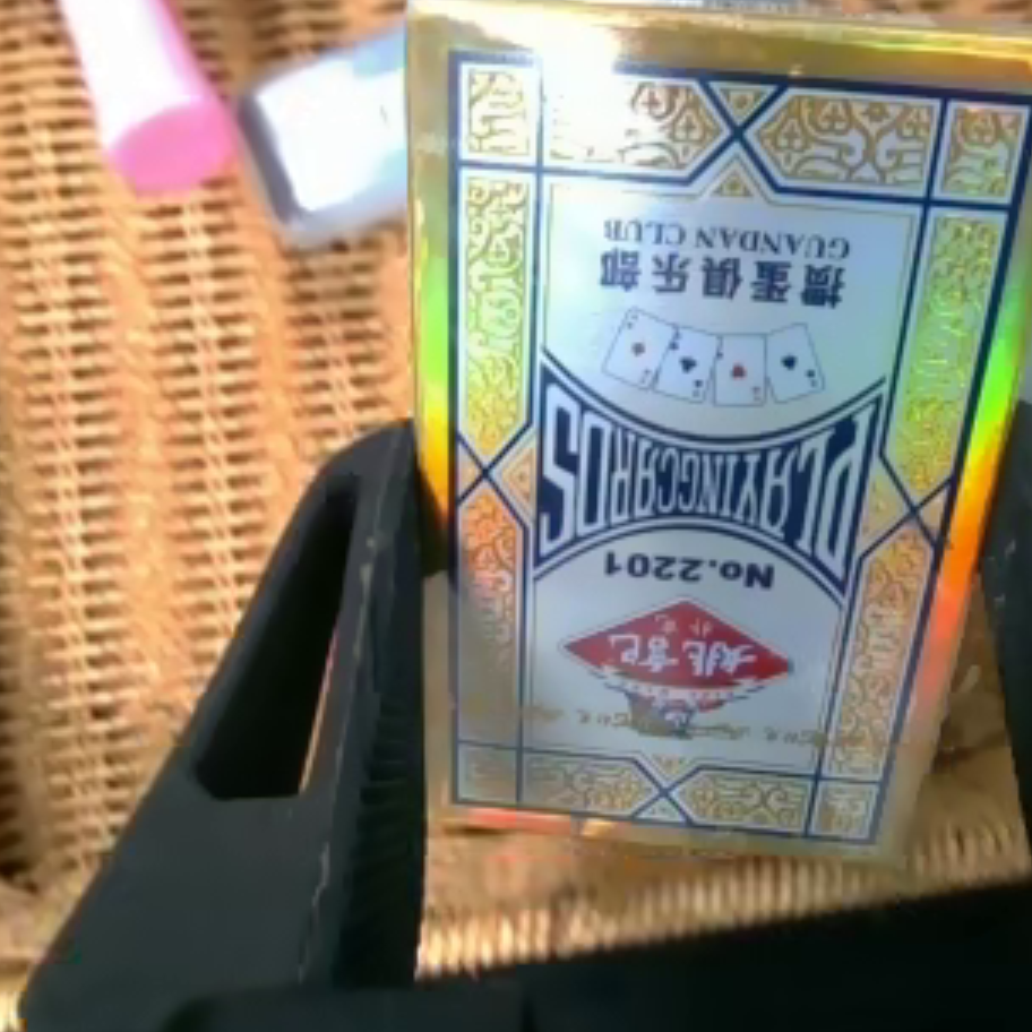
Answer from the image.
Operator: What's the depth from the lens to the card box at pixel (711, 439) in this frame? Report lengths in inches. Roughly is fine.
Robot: ~4 inches
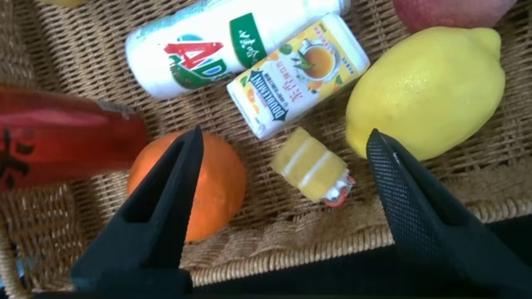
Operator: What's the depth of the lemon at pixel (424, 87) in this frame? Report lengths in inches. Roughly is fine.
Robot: ~5 inches
